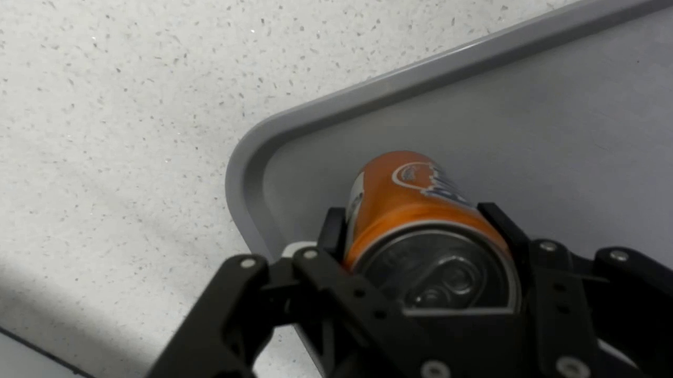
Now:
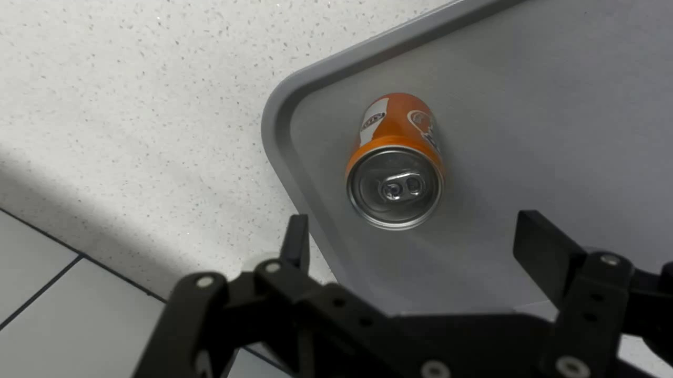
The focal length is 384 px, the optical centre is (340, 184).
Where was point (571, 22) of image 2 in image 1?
[617, 73]
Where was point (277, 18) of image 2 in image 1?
[251, 47]
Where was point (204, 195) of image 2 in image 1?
[150, 257]
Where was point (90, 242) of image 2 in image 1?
[1, 309]
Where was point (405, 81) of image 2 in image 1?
[410, 132]
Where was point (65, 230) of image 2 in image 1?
out of view
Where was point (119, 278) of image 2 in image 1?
[38, 353]
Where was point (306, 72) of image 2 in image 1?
[286, 117]
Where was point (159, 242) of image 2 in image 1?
[90, 311]
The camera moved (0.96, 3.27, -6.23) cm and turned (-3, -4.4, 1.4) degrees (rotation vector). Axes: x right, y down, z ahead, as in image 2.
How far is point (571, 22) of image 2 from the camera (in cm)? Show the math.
In image 1: (617, 73)
Lens distortion: small
Without the rotation = (617, 73) rotated by (3, 4.4, -1.4) degrees = (667, 35)
Shift in x = 667 - 571 = 96 px
Pixels from centre = 667 - 340 = 327 px
Depth = (focal length * move right - pixels from centre * move ahead) / shift = (384 * 0.96 - 327 * (-6.23)) / 96 = (368.64 - (-2037.21)) / 96 = 2405.85 / 96 = 25.1 cm
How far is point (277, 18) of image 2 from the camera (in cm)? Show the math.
In image 1: (251, 47)
Lens distortion: small
Without the rotation = (251, 47) rotated by (3, 4.4, -1.4) degrees = (277, 28)
Shift in y = 28 - 18 = 10 px
Pixels from centre = 28 - 184 = -156 px
Depth = (focal length * move down - pixels from centre * move ahead) / shift = (384 * 3.27 - (-156) * (-6.23)) / 10 = (1255.68 - 971.88) / 10 = 283.8 / 10 = 28.4 cm
